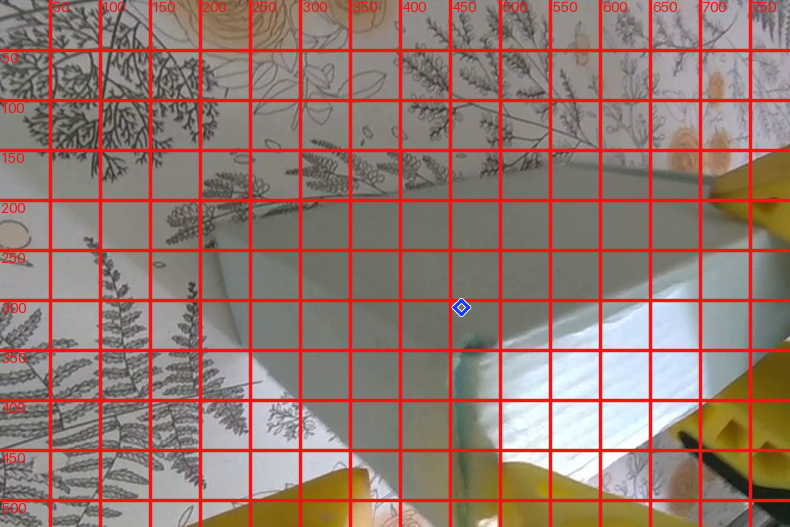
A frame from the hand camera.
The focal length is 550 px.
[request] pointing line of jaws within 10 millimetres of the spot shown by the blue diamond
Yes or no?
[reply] no
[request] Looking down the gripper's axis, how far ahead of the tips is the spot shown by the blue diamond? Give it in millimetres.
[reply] 20
